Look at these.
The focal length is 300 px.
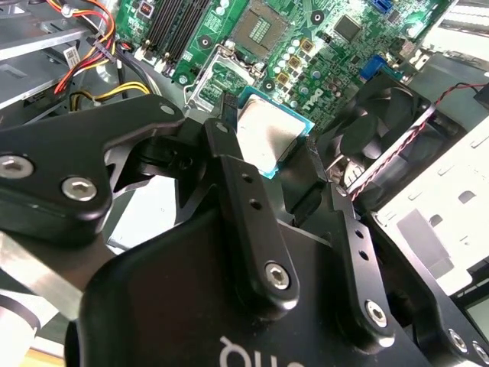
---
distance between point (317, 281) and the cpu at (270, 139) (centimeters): 9
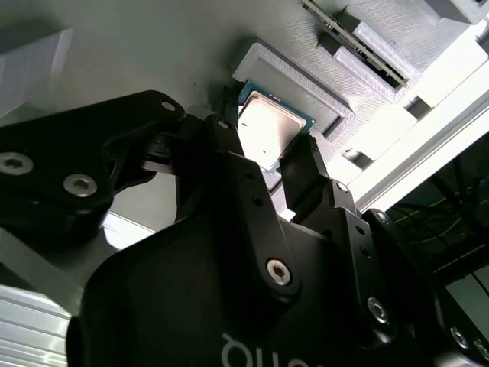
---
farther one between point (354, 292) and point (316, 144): point (316, 144)
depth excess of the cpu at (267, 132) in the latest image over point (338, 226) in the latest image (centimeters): 4
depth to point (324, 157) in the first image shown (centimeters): 27
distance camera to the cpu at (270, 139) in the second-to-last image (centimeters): 15
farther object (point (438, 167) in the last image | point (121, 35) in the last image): point (438, 167) in the last image
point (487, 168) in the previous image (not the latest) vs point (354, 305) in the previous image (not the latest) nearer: point (354, 305) in the previous image (not the latest)
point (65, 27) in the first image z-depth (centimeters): 29
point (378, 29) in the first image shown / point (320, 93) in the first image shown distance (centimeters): 8
